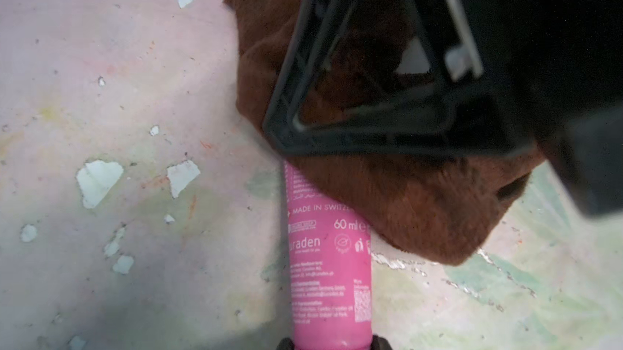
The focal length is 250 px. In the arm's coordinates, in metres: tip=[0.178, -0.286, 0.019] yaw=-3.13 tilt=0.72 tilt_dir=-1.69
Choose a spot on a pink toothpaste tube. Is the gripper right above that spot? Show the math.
Pink toothpaste tube: at (330, 271)
Going straight down, the gripper lands at: (333, 339)
Error right in the image ~ -0.003 m
Error up in the image ~ 0.024 m
Image right, in the arm's axes = (cos(yaw), sin(yaw)) = (cos(-3.13), sin(-3.13)) = (-1.000, -0.012)
Image up, in the arm's axes = (-sin(yaw), cos(yaw)) = (0.012, -1.000)
Move = error right * image right + error up * image up = -0.003 * (-1.000, -0.012) + 0.024 * (0.012, -1.000) = (0.003, -0.024) m
New position = tip + move = (0.178, -0.286) + (0.003, -0.024) = (0.181, -0.310) m
Length of the move = sqrt(0.003**2 + (-0.024)**2) = 0.024 m
Lined up (within 0.02 m)? 0.024 >= 0.02, so no
